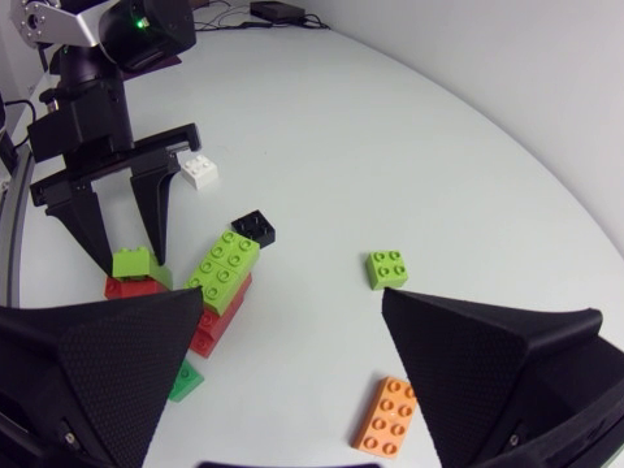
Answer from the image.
Q: Which object has the greater depth, the spot at (343, 163) or the black brick at pixel (254, 228)?
A: the spot at (343, 163)
Q: How far into the scene is the white brick at pixel (198, 169), counting from the camera? [centimetres] No need to be exact.
A: 31 centimetres
Q: What's the distance from my viewpoint to the spot at (482, 437)? [centimetres] No need to be exact.
A: 5 centimetres
Q: I'm wondering how far the white brick at pixel (198, 169) is from the black brick at pixel (254, 228). [centimetres] No need to be exact.
A: 11 centimetres
Q: Distance of the spot at (87, 277) relative to the spot at (416, 177)? [centimetres] No need to be exact.
A: 41 centimetres
Q: is the spot at (416, 177) more distant from the lens than the spot at (391, 98)
Answer yes or no.
A: no
Q: Need depth of the spot at (182, 147) from the camera. [centimetres] No need to be exact.
A: 20 centimetres
Q: Tell me the distance from the viewpoint to the spot at (536, 131). [centimetres] No need to be exact.
A: 47 centimetres
